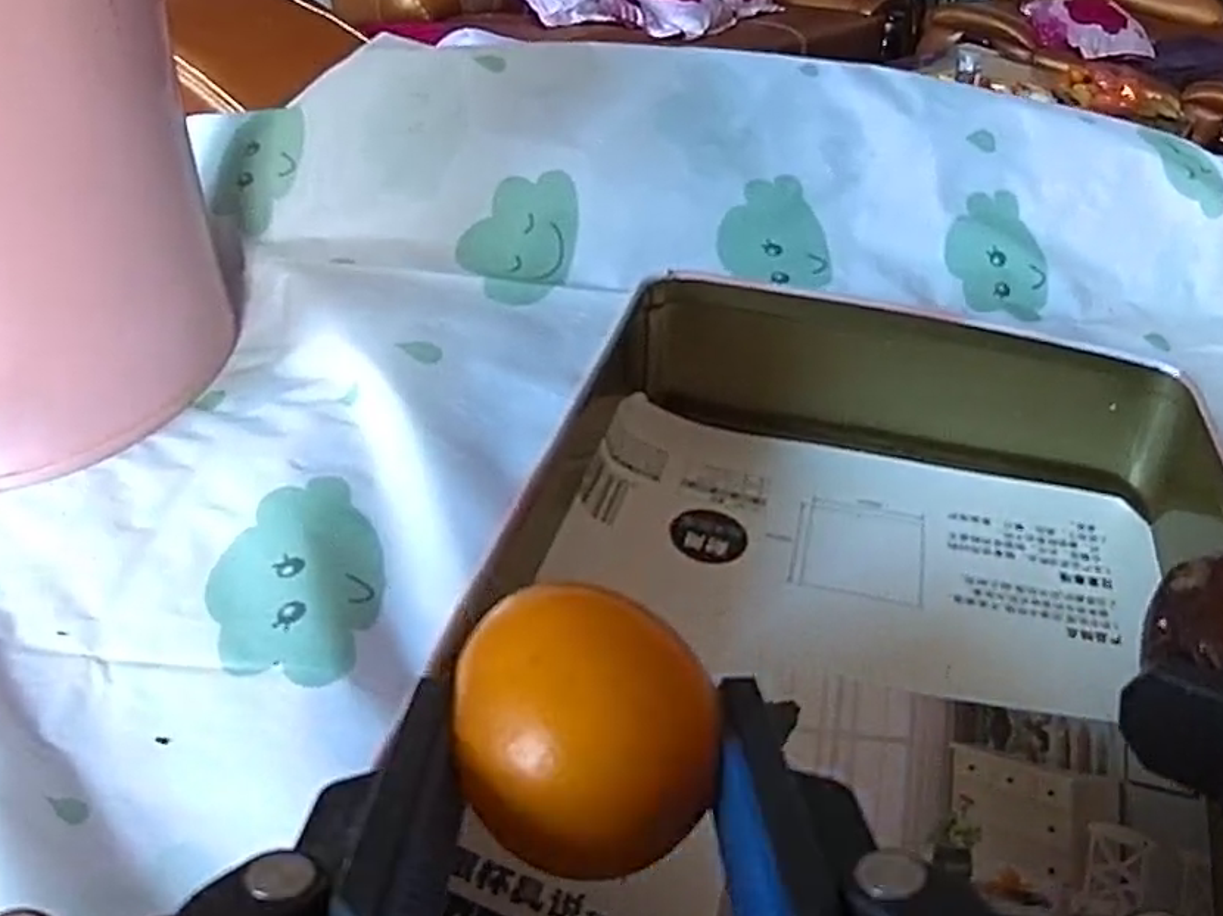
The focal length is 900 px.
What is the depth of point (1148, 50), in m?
2.621
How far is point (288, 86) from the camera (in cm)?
98.4
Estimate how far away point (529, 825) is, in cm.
9.7
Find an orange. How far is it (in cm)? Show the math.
Pixel: (582, 723)
Edges: (453, 731), (719, 731)
Apparent size = 719 − 453 = 266 px
Real size ≈ 3.1 cm
Distance = focal length × real size / apparent size = 900 × 3.1 / 266 = 10.5 cm
